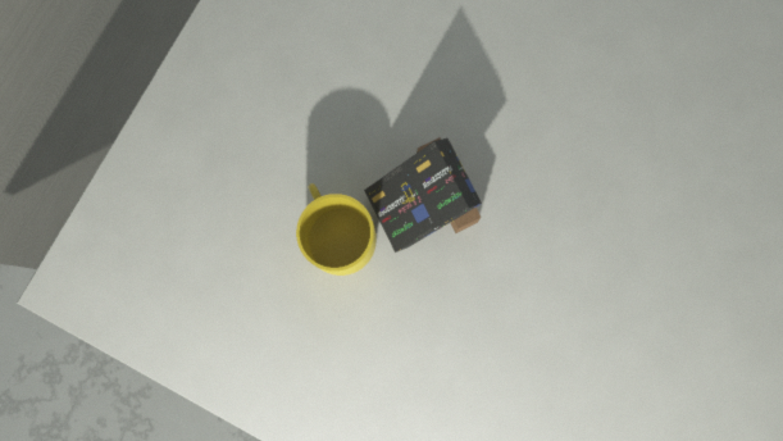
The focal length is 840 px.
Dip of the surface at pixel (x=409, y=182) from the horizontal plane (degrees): 43
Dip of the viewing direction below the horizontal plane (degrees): 83
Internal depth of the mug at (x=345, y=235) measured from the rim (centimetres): 10
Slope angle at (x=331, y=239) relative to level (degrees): 0
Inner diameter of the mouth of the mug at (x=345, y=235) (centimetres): 9
